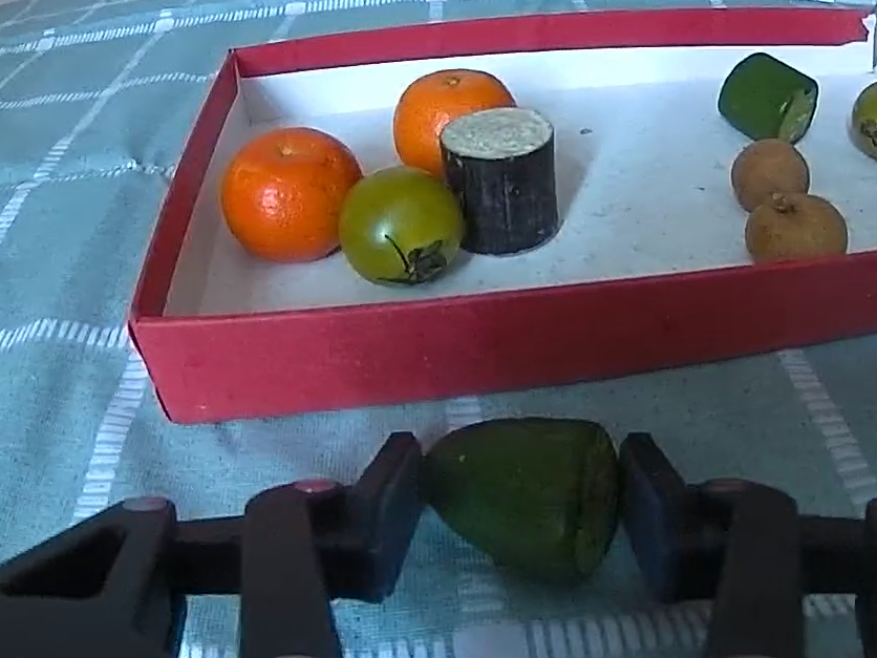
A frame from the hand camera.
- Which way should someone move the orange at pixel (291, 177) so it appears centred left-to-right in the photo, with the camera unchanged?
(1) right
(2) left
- 1
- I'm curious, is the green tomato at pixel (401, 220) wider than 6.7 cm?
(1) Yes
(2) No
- 2
